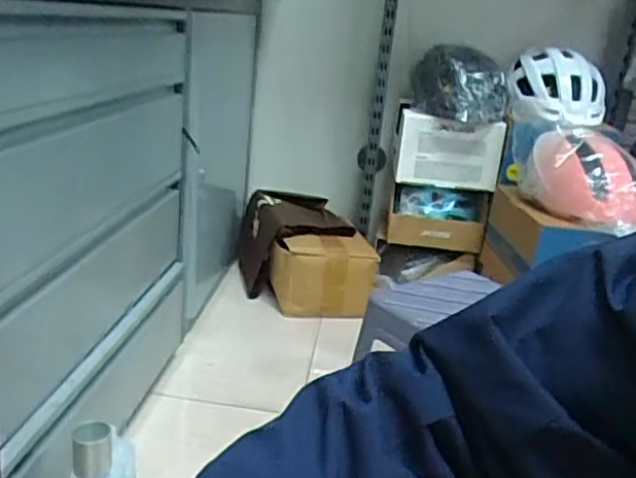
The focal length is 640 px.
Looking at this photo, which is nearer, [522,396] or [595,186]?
[522,396]

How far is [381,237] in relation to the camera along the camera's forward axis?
1.510 m

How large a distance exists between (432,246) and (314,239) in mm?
282

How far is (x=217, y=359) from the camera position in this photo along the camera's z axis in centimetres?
125.5

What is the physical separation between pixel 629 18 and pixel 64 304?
123.8 centimetres

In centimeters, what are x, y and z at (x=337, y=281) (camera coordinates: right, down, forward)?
(4.3, 9.6, 144.8)

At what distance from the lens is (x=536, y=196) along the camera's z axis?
116.6 centimetres

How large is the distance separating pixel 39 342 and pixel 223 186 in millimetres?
606

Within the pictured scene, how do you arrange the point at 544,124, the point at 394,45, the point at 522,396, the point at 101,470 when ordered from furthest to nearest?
1. the point at 394,45
2. the point at 544,124
3. the point at 101,470
4. the point at 522,396

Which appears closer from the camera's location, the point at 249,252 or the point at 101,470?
the point at 101,470

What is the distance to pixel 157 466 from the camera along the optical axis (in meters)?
1.038

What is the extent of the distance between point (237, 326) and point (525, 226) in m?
0.639

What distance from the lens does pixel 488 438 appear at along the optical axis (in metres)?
0.320

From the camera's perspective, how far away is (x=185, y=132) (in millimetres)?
1118

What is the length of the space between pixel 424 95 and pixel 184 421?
0.803 m

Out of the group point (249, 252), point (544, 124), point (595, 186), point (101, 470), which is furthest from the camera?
point (249, 252)

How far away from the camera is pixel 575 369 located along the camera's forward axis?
0.303 m

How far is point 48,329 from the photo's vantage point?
1226mm

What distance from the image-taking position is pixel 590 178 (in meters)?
1.113

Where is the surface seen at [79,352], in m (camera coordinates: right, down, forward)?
(-0.473, 0.226, 1.279)

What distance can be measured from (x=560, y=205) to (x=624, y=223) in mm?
111

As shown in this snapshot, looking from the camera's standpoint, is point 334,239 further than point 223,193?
No

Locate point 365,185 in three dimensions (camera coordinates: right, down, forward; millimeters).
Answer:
(119, -132, 1604)
